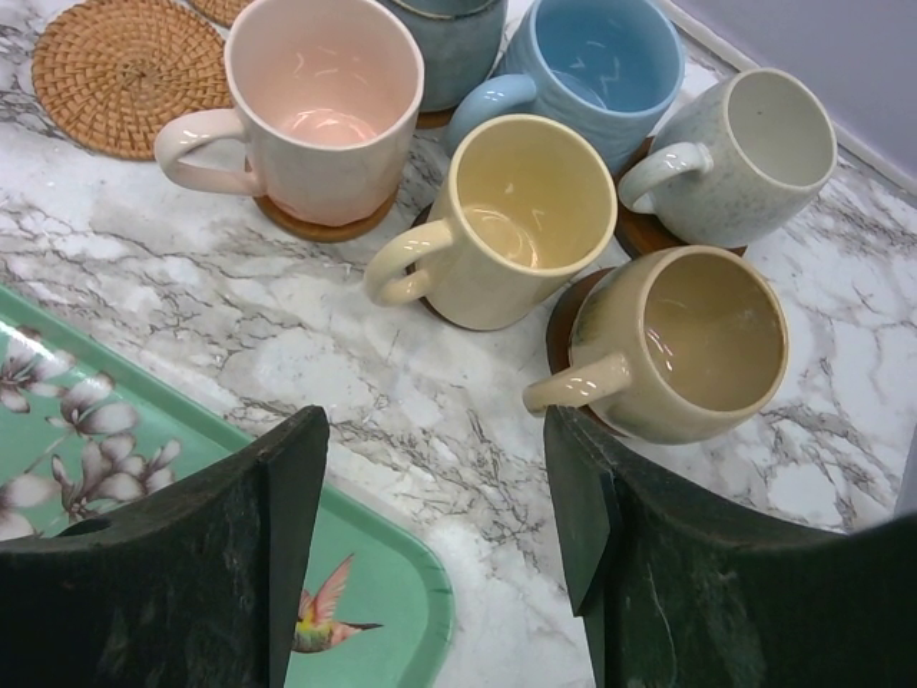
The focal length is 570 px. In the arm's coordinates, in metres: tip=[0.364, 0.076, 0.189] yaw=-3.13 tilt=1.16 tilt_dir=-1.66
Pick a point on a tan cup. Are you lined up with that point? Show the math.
Tan cup: at (679, 344)
Going straight down, the gripper lands at: (371, 462)
Offset right in the picture ≈ 0.177 m
Offset up in the picture ≈ 0.068 m
Picture right, in the arm's axes = (cos(yaw), sin(yaw)) = (cos(-3.13), sin(-3.13)) = (-1.000, -0.012)
Picture up, in the arm's axes = (-sin(yaw), cos(yaw)) = (0.012, -1.000)
Move = offset right × picture right + offset up × picture up = 0.177 × (-1.000, -0.012) + 0.068 × (0.012, -1.000) = (-0.176, -0.070) m
Goal = tip + move = (0.364, 0.076) + (-0.176, -0.070) = (0.188, 0.006) m
Distance to move = √((-0.176)² + (-0.070)²) = 0.189 m
Lined up (within 0.02 m)? 0.189 ≥ 0.02, so no
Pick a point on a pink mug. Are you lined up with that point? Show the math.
Pink mug: at (323, 72)
Going straight down, the gripper lands at: (371, 462)
Offset right in the picture ≈ -0.039 m
Offset up in the picture ≈ 0.195 m
Picture right, in the arm's axes = (cos(yaw), sin(yaw)) = (cos(-3.13), sin(-3.13)) = (-1.000, -0.012)
Picture up, in the arm's axes = (-sin(yaw), cos(yaw)) = (0.012, -1.000)
Move = offset right × picture right + offset up × picture up = -0.039 × (-1.000, -0.012) + 0.195 × (0.012, -1.000) = (0.041, -0.195) m
Goal = tip + move = (0.364, 0.076) + (0.041, -0.195) = (0.405, -0.119) m
Distance to move = √(0.041² + (-0.195)²) = 0.199 m
Lined up (within 0.02 m)? 0.199 ≥ 0.02, so no
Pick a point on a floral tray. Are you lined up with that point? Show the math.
Floral tray: at (101, 436)
Going straight down, the gripper lands at: (371, 462)
Offset right in the picture ≈ -0.134 m
Offset up in the picture ≈ 0.010 m
Picture right, in the arm's axes = (cos(yaw), sin(yaw)) = (cos(-3.13), sin(-3.13)) = (-1.000, -0.012)
Picture up, in the arm's axes = (-sin(yaw), cos(yaw)) = (0.012, -1.000)
Move = offset right × picture right + offset up × picture up = -0.134 × (-1.000, -0.012) + 0.010 × (0.012, -1.000) = (0.134, -0.008) m
Goal = tip + move = (0.364, 0.076) + (0.134, -0.008) = (0.498, 0.068) m
Distance to move = √(0.134² + (-0.008)²) = 0.134 m
Lined up (within 0.02 m)? 0.134 ≥ 0.02, so no
